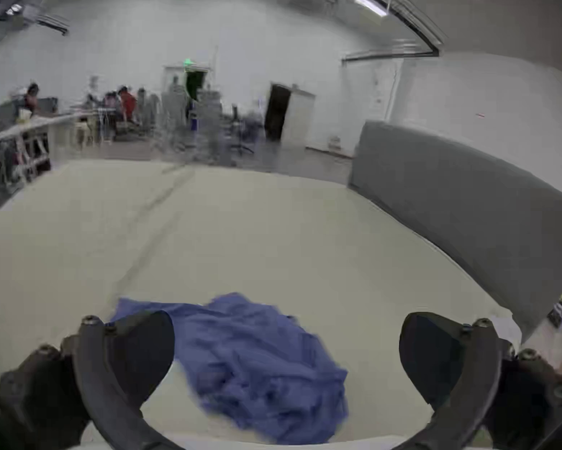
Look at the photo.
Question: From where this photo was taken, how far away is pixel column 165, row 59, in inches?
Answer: About 165.3in from the camera.

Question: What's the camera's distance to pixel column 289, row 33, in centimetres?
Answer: It's about 468.8cm away.

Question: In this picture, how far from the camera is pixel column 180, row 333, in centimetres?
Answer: 29.3cm from the camera.

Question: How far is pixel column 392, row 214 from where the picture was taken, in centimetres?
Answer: Close to 109.0cm.

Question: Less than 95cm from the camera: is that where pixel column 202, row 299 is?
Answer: Yes.

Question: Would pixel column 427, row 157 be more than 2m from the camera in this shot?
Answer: No.

